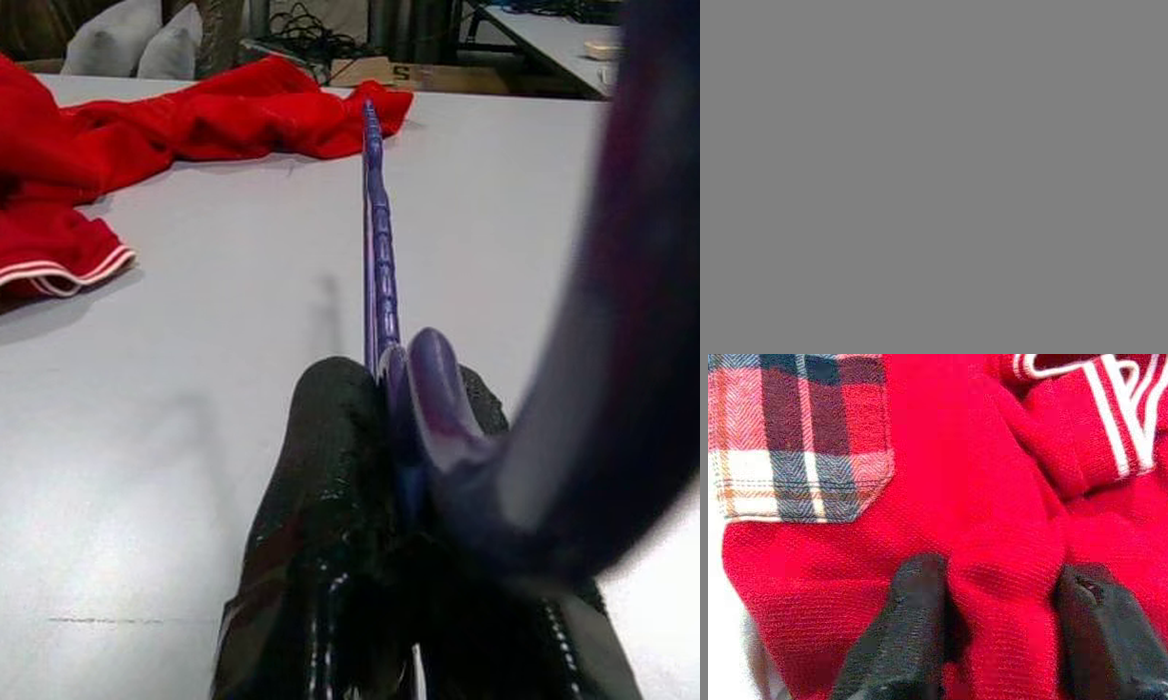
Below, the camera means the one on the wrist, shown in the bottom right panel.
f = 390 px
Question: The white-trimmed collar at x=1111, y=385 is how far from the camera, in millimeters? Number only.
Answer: 106

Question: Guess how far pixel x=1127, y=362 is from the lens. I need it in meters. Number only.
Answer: 0.117

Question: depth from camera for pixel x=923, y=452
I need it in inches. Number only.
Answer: 4.4

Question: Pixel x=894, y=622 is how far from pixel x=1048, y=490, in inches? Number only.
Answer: 2.5

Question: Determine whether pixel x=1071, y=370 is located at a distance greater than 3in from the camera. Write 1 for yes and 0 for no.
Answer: 1

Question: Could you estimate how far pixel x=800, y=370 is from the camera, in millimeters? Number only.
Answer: 111

